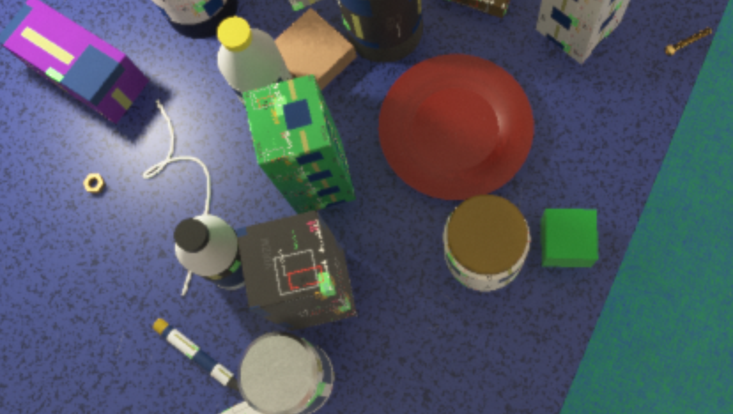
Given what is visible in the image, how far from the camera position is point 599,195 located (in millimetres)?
888

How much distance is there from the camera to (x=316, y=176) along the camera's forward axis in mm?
799

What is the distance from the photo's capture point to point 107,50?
904 millimetres

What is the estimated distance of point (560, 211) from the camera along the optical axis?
2.750 ft

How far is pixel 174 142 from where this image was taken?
95.1 centimetres

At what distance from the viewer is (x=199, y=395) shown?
88.3 centimetres

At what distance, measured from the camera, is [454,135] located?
0.916m

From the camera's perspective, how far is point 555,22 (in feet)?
2.914
